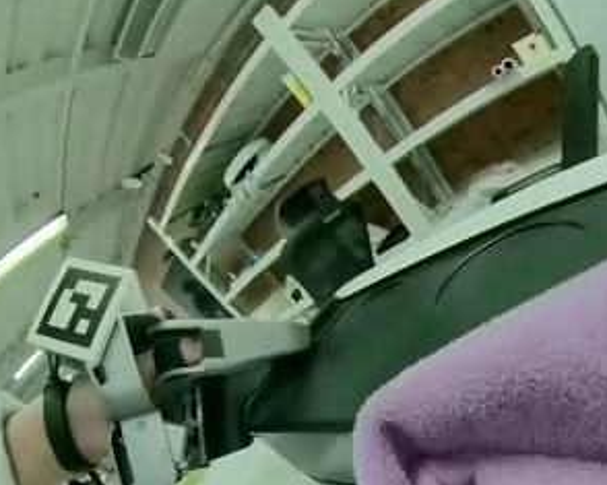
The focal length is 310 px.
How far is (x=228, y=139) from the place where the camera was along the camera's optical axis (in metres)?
2.498

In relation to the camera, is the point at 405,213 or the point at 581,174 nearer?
the point at 581,174

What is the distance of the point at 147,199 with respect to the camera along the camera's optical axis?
4.131 m

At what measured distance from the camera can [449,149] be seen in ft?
6.653

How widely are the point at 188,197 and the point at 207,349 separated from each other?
9.399 ft

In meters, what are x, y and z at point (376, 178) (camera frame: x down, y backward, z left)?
(-0.348, -1.693, -0.369)

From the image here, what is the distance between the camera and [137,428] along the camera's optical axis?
0.176 m

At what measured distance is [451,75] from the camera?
1.848m

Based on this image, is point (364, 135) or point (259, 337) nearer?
point (259, 337)

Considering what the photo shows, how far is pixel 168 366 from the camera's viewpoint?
0.659ft

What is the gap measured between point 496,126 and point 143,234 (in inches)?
175.90

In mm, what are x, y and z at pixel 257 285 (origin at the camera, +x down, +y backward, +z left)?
(454, -3559, 512)

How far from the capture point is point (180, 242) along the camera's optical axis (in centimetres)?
319.6

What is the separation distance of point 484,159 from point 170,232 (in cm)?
281.0

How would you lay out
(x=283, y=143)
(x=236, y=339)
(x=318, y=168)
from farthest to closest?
(x=318, y=168) → (x=283, y=143) → (x=236, y=339)

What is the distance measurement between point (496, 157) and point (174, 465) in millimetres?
2264

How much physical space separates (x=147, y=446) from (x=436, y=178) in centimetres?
222.7

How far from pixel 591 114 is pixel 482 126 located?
1.425m

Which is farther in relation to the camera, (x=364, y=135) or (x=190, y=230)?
(x=190, y=230)

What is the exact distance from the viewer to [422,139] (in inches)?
59.01

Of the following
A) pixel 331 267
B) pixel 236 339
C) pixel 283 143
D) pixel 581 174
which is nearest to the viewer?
pixel 236 339

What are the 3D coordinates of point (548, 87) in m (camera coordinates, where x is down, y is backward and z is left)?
(-1.054, -1.520, -1.315)

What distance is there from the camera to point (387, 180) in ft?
5.495
